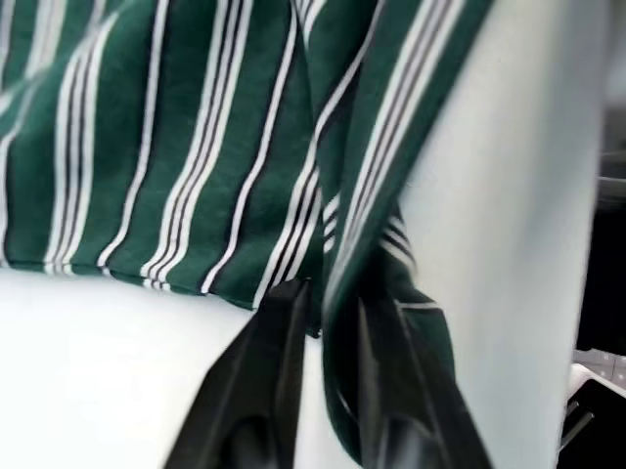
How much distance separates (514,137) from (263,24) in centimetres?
10.3

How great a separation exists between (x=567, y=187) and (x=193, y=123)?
0.153 metres

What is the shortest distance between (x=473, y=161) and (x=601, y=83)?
0.181 feet

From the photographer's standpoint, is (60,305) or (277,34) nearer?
(277,34)

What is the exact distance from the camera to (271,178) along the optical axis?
0.372ft

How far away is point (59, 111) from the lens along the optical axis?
0.384ft

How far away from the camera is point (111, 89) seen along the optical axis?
0.380 ft

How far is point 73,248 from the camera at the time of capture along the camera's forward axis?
134 millimetres

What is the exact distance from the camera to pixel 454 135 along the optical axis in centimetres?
12.1

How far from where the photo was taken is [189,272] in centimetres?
12.4

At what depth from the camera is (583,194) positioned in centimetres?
11.9

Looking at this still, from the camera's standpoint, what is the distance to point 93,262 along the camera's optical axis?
5.25 inches

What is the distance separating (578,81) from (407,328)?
4.90 inches

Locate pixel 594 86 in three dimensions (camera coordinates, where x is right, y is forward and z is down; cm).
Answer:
(10.6, 11.2, -6.5)

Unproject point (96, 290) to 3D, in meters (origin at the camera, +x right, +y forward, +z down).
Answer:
(-0.103, 0.138, 0.017)

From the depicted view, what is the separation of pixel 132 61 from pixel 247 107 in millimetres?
47

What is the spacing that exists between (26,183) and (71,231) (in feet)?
0.082

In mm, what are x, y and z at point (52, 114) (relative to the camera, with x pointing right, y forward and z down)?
(-107, 117, -56)

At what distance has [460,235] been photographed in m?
0.124
